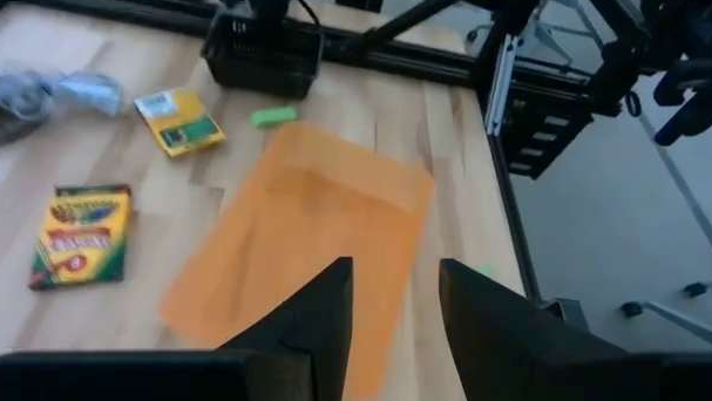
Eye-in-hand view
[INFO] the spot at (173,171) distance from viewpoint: 44.4 cm.
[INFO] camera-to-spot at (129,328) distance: 34.0 cm.
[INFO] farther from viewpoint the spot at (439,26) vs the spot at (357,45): The spot at (439,26).
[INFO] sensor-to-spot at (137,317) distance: 34.7 cm.
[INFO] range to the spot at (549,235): 154.2 cm.
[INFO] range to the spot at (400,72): 63.3 cm.
